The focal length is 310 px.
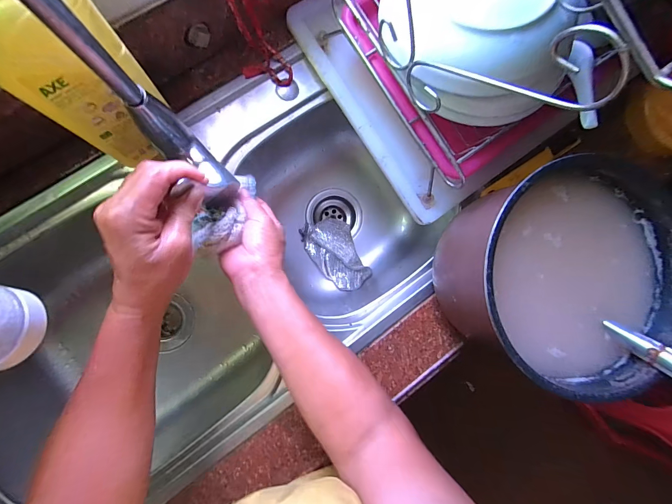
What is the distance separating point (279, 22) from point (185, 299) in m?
0.465

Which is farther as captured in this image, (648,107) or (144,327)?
(648,107)

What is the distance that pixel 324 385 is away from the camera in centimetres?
30.6

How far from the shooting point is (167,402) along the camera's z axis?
547mm

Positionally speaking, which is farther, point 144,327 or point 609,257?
point 609,257

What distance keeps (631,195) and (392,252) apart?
1.100ft

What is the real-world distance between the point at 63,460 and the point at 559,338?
447mm

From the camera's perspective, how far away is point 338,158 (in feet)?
1.947

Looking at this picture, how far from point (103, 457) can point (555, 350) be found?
418mm

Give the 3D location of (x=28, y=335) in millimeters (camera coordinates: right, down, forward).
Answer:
(-201, 55, 205)

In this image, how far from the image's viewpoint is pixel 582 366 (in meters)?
0.328

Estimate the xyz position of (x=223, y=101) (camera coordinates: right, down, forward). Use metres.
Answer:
(-0.146, -0.195, 0.407)

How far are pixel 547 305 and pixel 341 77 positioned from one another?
36.4 cm

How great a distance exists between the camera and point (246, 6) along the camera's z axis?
1.151 feet

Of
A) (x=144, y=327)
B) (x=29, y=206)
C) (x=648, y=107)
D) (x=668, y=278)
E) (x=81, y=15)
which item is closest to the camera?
(x=81, y=15)

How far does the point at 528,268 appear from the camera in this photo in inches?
12.66

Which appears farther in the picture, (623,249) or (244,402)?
(244,402)

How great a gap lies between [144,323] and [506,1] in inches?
16.42

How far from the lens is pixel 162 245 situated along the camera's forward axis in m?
0.236

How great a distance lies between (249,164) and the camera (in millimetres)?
540

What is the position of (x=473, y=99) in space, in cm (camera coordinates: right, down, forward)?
(13.7, -15.2, 31.2)

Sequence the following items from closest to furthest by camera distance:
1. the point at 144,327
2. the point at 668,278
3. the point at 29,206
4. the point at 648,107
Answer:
the point at 144,327
the point at 668,278
the point at 29,206
the point at 648,107

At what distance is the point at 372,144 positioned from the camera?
415mm
